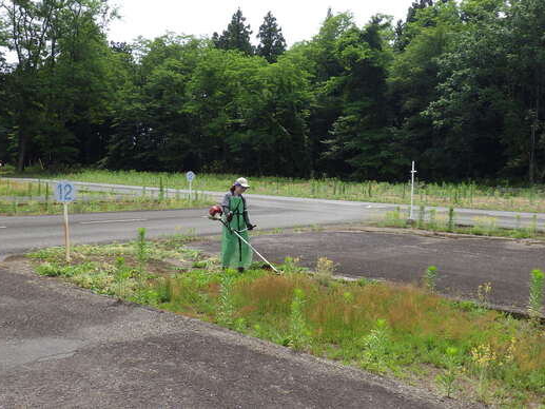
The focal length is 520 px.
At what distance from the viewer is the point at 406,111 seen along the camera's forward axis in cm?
5235

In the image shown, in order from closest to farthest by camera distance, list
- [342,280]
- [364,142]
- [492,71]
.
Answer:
[342,280]
[492,71]
[364,142]

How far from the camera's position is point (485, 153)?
47.5m

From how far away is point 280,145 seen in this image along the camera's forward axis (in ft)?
189

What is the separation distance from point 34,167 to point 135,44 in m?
20.8

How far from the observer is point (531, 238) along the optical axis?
46.6 ft

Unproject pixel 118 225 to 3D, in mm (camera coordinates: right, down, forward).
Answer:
(-4825, 644, 16153)

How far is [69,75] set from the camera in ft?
186

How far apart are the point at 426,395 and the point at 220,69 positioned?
187ft

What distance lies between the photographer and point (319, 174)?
58.4 m

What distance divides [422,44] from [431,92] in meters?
4.51

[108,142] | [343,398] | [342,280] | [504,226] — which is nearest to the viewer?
[343,398]

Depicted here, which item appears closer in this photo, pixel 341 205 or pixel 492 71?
pixel 341 205

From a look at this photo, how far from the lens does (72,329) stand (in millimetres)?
5680

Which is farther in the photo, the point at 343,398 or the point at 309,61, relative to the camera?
the point at 309,61

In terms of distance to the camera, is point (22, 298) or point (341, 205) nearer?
point (22, 298)

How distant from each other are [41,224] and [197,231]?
4933 millimetres

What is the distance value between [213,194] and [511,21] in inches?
1058

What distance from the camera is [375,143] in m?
52.5

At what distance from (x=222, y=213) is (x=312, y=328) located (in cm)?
354

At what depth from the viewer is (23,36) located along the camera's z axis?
185ft

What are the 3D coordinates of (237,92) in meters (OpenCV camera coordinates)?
(-4.01, -12.92, 59.41)

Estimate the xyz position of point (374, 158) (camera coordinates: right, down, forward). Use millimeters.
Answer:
(10199, -4577, 51606)
